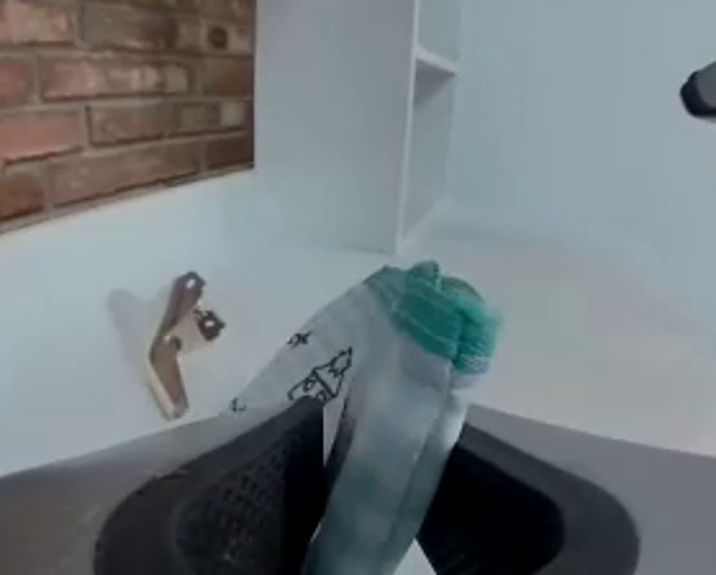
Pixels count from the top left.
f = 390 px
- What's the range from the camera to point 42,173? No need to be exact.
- Roughly 0.34 m.
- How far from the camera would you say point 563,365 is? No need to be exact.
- Roughly 0.32 m.
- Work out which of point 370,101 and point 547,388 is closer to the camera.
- Point 547,388.
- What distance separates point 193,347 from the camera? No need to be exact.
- Roughly 0.30 m.
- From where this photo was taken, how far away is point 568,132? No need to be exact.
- Roughly 0.65 m.
